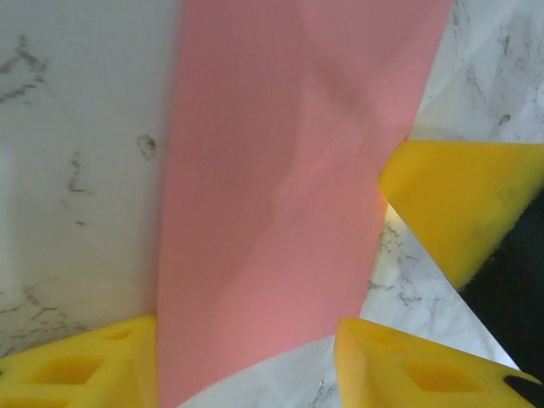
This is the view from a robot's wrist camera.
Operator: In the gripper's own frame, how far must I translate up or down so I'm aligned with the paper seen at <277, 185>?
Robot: up: 1.2 in
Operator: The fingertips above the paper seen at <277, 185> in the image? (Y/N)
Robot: N
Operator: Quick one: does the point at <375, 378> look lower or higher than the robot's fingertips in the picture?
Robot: lower
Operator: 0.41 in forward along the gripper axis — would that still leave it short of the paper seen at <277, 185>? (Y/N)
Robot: Y
